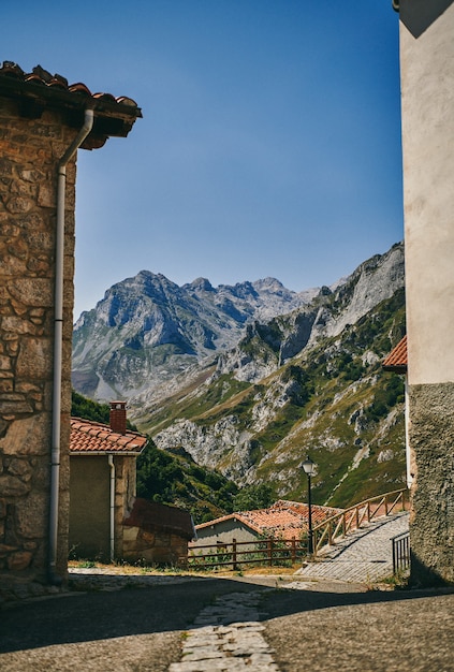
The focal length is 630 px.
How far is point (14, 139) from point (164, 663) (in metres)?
6.13

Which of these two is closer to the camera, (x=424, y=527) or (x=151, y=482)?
(x=424, y=527)

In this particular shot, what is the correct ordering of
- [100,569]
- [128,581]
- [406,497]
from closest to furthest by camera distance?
[128,581] → [100,569] → [406,497]

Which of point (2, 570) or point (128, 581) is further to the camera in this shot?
point (128, 581)

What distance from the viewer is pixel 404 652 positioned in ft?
13.4

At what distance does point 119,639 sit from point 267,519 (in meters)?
39.8

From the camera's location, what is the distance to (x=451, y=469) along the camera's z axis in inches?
284

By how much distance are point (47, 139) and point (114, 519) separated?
37.0 ft

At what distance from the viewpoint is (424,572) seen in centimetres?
739

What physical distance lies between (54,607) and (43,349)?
9.52 ft

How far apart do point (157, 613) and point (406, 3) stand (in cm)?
798

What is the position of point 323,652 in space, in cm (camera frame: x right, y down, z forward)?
(66, 215, 427)

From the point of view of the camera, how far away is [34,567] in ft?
23.9

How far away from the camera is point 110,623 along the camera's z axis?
561 cm

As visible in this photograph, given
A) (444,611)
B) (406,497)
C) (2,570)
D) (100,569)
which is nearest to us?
(444,611)

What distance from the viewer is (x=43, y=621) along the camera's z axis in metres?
5.66

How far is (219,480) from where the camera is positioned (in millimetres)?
66938

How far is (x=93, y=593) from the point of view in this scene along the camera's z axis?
742 centimetres

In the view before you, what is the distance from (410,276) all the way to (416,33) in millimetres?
3134

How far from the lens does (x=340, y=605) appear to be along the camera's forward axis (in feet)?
19.7

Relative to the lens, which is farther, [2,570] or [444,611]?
[2,570]

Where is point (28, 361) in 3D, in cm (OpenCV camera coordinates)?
(-237, 30, 748)

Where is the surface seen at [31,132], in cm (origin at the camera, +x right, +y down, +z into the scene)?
(-241, -251, 775)
